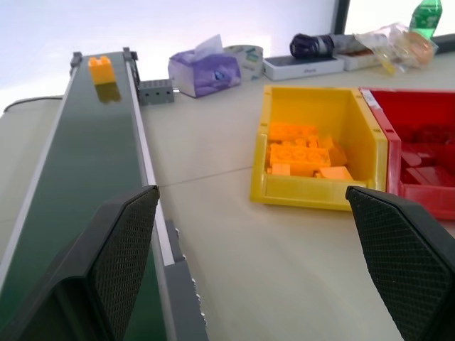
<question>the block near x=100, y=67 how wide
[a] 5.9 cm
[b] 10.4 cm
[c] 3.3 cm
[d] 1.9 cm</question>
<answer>c</answer>
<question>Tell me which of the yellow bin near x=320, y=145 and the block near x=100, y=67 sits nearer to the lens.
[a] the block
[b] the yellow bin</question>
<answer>b</answer>
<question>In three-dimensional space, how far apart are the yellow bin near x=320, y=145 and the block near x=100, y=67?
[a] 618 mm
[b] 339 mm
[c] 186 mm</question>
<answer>b</answer>
